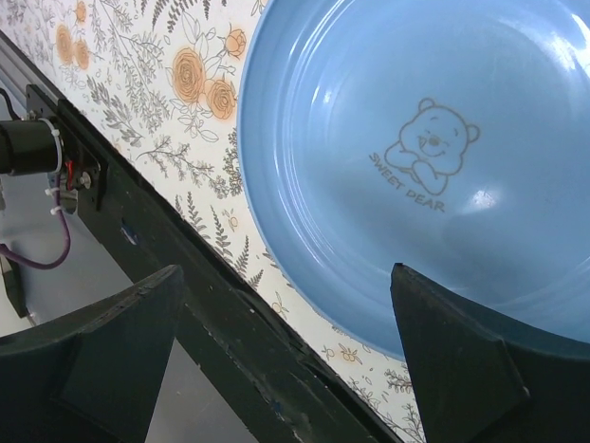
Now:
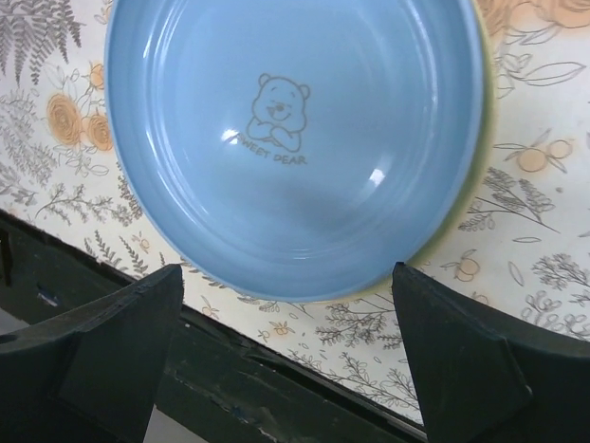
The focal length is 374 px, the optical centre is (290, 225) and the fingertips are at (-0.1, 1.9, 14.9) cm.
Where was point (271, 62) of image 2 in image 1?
[442, 90]
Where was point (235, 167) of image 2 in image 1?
[358, 187]
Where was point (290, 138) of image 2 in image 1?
[434, 179]
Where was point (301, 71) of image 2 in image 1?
[476, 110]
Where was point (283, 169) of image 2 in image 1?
[412, 207]
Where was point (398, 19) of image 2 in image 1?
out of view
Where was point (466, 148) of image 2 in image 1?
out of view
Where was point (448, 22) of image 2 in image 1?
out of view
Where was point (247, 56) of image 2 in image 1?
[414, 72]
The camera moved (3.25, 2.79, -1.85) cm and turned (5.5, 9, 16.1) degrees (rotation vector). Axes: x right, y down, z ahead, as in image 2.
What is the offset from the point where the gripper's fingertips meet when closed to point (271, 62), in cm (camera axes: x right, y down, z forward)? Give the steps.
Match in image 1: (442, 90)
Lens distortion: small
Corrected for the turn = (442, 90) rotated by (-5.5, -9, -16.1) degrees = (339, 108)
Parallax in x = 339 − 271 = 68 px
Pixels from centre = 339 − 290 = 49 px
Depth = (focal length × move right − pixels from centre × move ahead) / parallax = (374 × 3.25 − 49 × (-1.85)) / 68 = (1215.5 − (-90.65)) / 68 = 1306.15 / 68 = 19.2 cm
Right of the camera = (x − centre x) × depth / focal length = (271 − 290) × 19.2 / 374 = -1.0 cm
Down from the camera = (y − centre y) × depth / focal length = (62 − 225) × 19.2 / 374 = -8.4 cm
Offset = (right, down, depth) − fingertips = (-1.0, -8.4, 19.2) − (-0.1, 1.9, 14.9) = (-0.9, -10.3, 4.3) cm
Is that point where the fingertips would close? no
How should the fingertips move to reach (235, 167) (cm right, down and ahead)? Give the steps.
Match in image 1: (358, 187)
Lens distortion: small
Corrected for the turn = (358, 187) rotated by (-5.5, -9, -16.1) degrees = (291, 214)
Parallax in x = 291 − 235 = 56 px
Pixels from centre = 291 − 290 = 1 px
Depth = (focal length × move right − pixels from centre × move ahead) / parallax = (374 × 3.25 − 1 × (-1.85)) / 56 = (1215.5 − (-1.85)) / 56 = 1217.35 / 56 = 21.7 cm
Right of the camera = (x − centre x) × depth / focal length = (235 − 290) × 21.7 / 374 = -3.2 cm
Down from the camera = (y − centre y) × depth / focal length = (167 − 225) × 21.7 / 374 = -3.4 cm
Offset = (right, down, depth) − fingertips = (-3.2, -3.4, 21.7) − (-0.1, 1.9, 14.9) = (-3.1, -5.3, 6.8) cm
Is that point where the fingertips would close? no
